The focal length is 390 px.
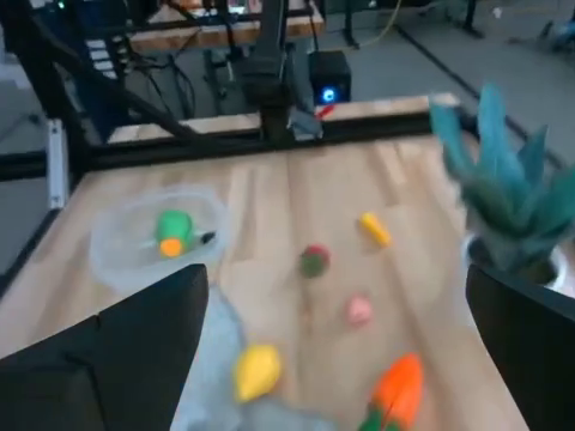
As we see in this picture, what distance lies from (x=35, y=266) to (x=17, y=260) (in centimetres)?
3.4

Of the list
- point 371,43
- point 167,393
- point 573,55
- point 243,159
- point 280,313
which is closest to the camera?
point 167,393

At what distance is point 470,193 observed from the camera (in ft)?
1.00

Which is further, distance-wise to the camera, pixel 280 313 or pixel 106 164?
pixel 106 164

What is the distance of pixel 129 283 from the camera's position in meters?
0.45

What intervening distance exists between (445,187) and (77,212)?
58.3 cm

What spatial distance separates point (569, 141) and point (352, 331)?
2502mm

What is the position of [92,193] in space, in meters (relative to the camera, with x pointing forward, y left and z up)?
(0.685, 0.329, 0.038)

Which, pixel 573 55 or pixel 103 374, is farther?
pixel 573 55

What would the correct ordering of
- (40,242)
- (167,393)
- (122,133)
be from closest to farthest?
(167,393) < (40,242) < (122,133)

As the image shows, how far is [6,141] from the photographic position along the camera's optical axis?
270.3 cm

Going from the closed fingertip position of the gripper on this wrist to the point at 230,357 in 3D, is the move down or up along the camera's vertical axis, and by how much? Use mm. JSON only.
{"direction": "down", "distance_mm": 124}

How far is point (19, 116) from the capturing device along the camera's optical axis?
9.998 ft

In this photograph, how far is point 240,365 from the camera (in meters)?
0.36

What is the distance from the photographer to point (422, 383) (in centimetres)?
35.9

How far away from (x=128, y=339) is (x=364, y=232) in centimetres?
48.4

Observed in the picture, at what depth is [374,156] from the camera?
688 mm

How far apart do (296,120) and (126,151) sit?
12.95 inches

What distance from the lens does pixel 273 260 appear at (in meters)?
0.51

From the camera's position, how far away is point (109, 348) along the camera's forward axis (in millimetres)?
65

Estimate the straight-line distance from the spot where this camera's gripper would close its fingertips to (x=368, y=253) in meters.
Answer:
0.41

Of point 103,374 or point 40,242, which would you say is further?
point 40,242

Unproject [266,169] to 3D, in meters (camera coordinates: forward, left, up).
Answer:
(0.690, 0.035, 0.081)

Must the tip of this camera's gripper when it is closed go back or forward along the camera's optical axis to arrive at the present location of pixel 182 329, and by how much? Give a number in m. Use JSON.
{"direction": "back", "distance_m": 0.017}

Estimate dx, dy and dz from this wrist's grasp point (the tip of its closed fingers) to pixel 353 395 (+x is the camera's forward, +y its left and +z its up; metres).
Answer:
(0.250, -0.044, -0.148)

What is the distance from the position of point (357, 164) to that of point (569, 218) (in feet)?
1.35

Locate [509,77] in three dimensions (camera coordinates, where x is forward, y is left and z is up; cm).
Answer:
(307.7, -182.4, 113.5)
